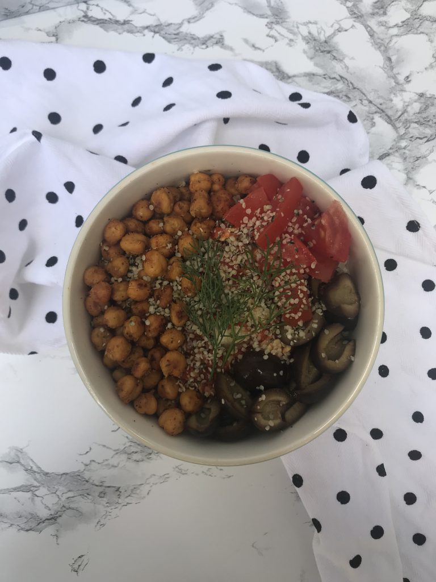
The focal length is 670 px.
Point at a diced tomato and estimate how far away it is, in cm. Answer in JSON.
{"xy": [281, 212], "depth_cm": 31.6}
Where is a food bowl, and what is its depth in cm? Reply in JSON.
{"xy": [102, 376], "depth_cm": 32.2}
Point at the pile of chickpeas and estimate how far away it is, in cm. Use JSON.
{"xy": [155, 292], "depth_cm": 33.6}
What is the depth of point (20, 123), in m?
0.37
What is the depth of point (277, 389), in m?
0.32
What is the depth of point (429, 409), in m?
0.38
